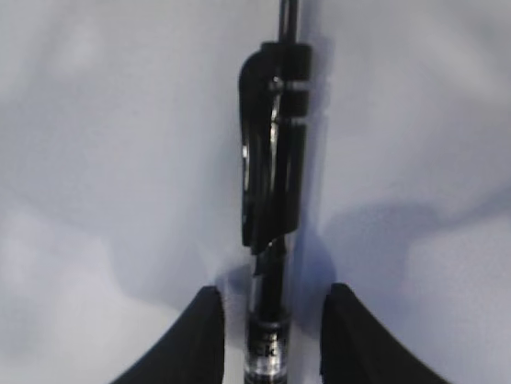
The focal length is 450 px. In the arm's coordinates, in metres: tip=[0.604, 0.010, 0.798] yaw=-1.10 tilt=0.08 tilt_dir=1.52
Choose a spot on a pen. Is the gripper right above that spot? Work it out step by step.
Pen: pixel (270, 212)
Where the gripper would land: (269, 298)
Gap right in the image ≈ 0.000 m
Gap up in the image ≈ 0.027 m
Image right, in the arm's axes = (cos(yaw), sin(yaw)) = (cos(-1.10), sin(-1.10)) = (0.454, -0.891)
Image up, in the arm's axes = (-sin(yaw), cos(yaw)) = (0.891, 0.454)
Move = gap right × image right + gap up × image up = 0.000 × (0.454, -0.891) + 0.027 × (0.891, 0.454) = (0.024, 0.012) m
New position = tip + move = (0.604, 0.010) + (0.024, 0.012) = (0.628, 0.022) m
Distance to move = √(0.024² + 0.012²) = 0.027 m
Lined up (within 0.02 m)? 0.027 ≥ 0.02, so no
